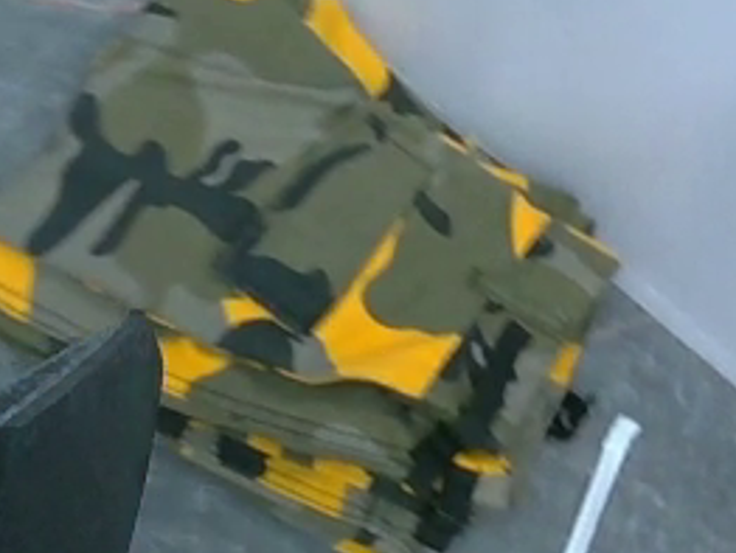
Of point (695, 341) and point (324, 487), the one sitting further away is point (695, 341).
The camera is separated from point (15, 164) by 571 millimetres.
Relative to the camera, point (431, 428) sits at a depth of 537 millimetres.
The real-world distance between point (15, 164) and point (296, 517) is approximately 227 millimetres.
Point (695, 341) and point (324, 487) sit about 258 millimetres from each other.
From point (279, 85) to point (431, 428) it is 201 millimetres.
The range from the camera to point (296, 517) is 531 millimetres.
